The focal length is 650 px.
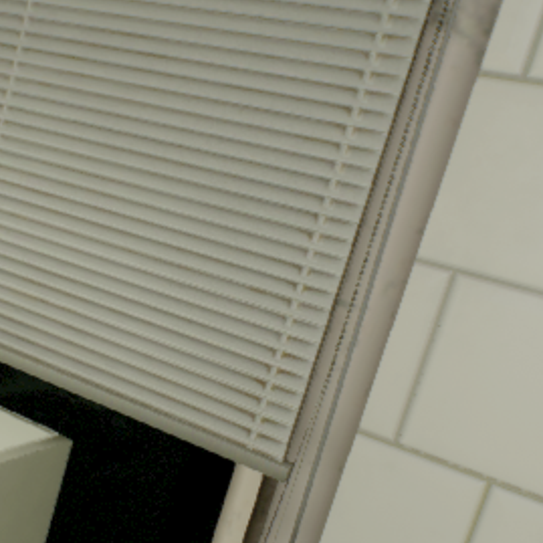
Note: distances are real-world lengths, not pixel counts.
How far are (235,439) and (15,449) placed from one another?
0.34 meters

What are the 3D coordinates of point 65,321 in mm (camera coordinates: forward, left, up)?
(1014, 339, -84)

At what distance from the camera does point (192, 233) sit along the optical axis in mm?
964

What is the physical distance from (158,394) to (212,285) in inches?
7.4

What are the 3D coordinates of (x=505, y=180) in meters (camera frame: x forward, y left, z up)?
(0.90, -0.29, 0.11)

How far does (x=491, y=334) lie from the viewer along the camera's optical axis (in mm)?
890

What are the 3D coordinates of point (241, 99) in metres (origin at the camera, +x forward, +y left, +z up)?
(0.96, 0.05, 0.24)

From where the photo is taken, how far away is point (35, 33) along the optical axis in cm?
106

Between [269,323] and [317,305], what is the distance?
7 centimetres

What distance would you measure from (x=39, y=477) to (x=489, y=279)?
623 millimetres

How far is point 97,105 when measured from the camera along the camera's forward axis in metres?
1.02

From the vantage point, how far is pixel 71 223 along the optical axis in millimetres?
1021

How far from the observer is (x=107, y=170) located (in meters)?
1.01

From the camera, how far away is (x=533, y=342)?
877mm

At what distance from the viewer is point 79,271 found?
1.01 m

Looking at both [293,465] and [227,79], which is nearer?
[293,465]

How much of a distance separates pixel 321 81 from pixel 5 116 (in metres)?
0.54

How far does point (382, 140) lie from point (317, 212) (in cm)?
12

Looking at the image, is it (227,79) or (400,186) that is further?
(227,79)

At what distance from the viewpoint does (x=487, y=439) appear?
882mm

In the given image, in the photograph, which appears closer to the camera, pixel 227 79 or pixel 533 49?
pixel 533 49
